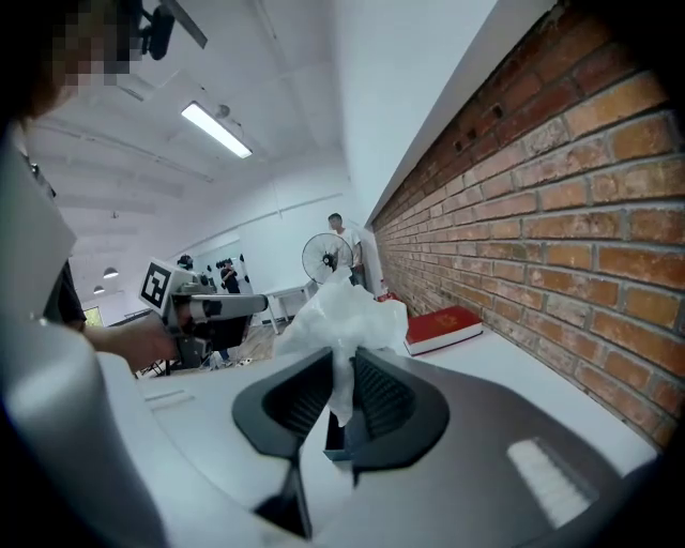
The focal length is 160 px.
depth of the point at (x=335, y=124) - 2036 millimeters
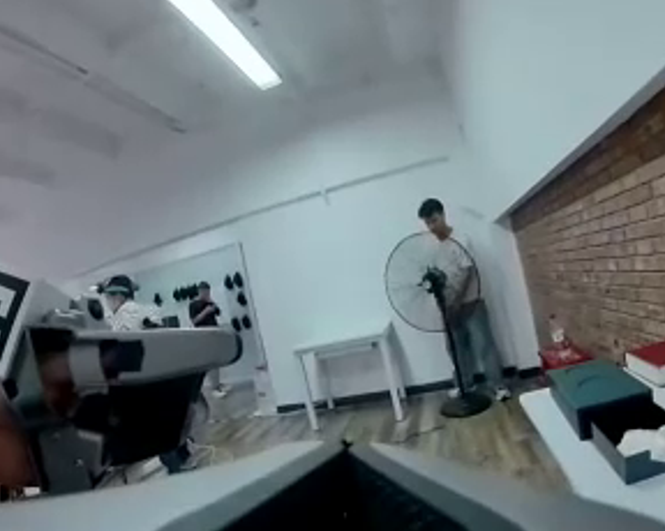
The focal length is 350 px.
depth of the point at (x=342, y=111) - 3290 millimeters
